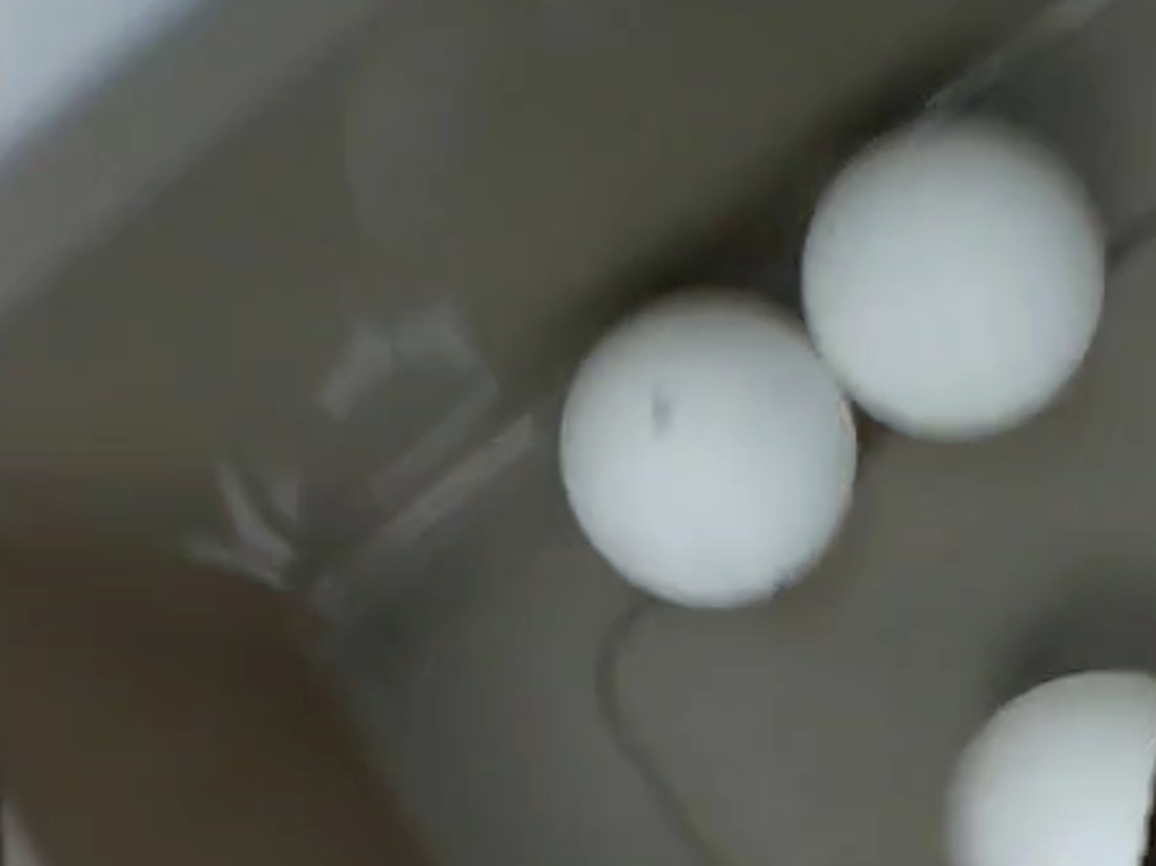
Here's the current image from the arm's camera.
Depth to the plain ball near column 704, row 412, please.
I'd say 30.7 cm.
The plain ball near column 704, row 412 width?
Something like 4.0 cm.
